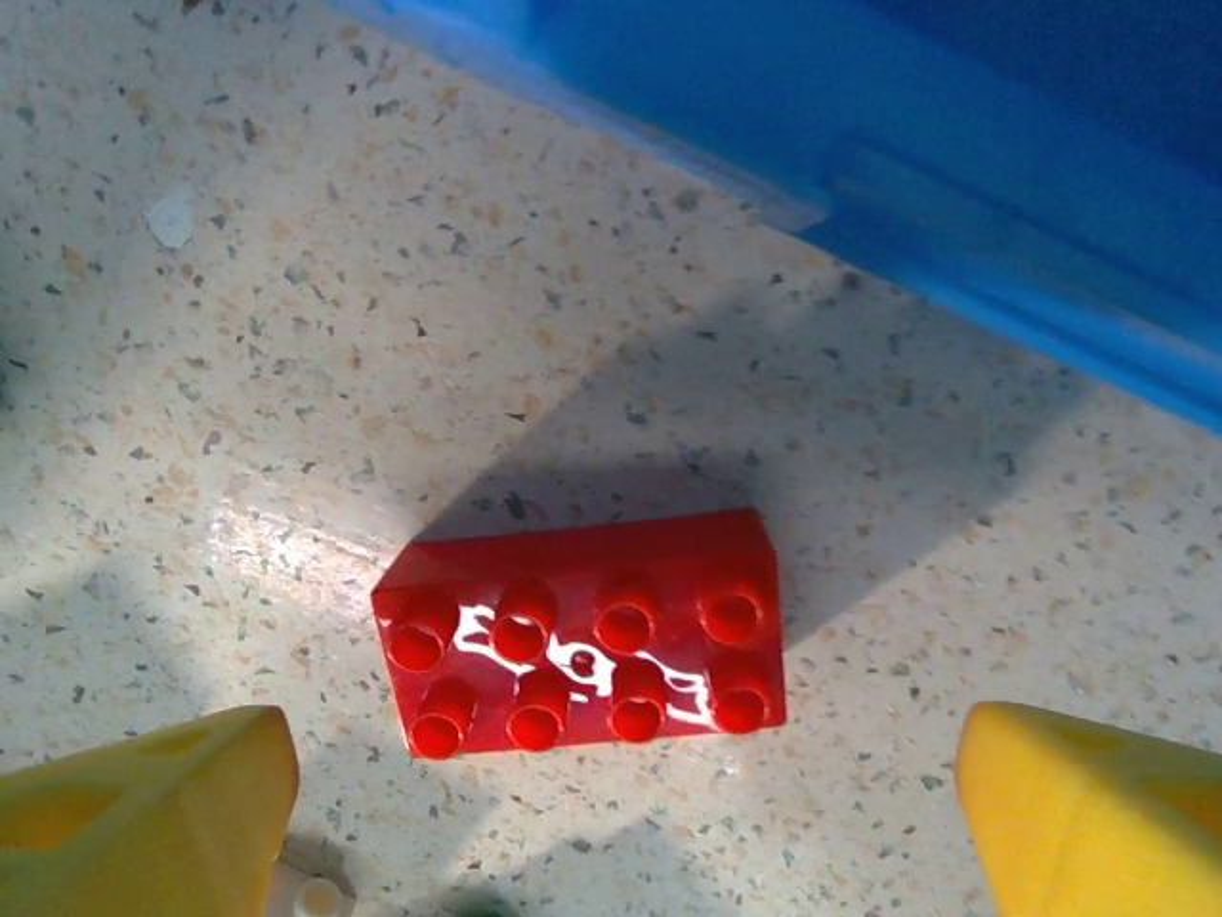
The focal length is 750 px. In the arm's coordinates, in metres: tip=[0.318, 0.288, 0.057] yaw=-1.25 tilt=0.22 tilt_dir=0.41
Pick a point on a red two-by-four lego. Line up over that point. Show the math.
Red two-by-four lego: pixel (583, 640)
Spot straight below the gripper: (626, 659)
Gap right in the image: about -0.007 m
Gap up in the image: about 0.002 m
Image right, in the arm's axes = (cos(yaw), sin(yaw)) = (cos(-1.25), sin(-1.25)) = (0.315, -0.949)
Image up, in the arm's axes = (-sin(yaw), cos(yaw)) = (0.949, 0.315)
Move = gap right * image right + gap up * image up = -0.007 * (0.315, -0.949) + 0.002 * (0.949, 0.315) = (0.000, 0.007) m
Target = tip + move = (0.318, 0.288) + (0.000, 0.007) = (0.318, 0.295) m
Length of the move = sqrt(0.000^2 + 0.007^2) = 0.007 m
Lined up before moving (within 0.02 m)? 0.007 < 0.02, so yes
